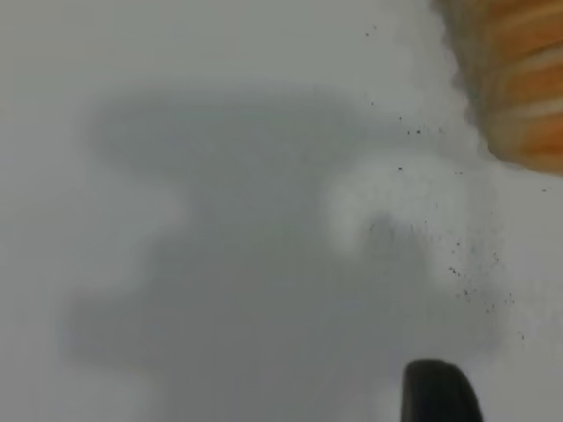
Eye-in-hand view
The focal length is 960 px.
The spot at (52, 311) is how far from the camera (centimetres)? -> 35.1 cm
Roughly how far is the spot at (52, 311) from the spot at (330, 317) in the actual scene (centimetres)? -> 10.2 cm
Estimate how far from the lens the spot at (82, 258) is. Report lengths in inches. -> 13.8 in
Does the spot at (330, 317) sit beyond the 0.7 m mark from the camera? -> Nope
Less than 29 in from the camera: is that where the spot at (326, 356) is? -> Yep
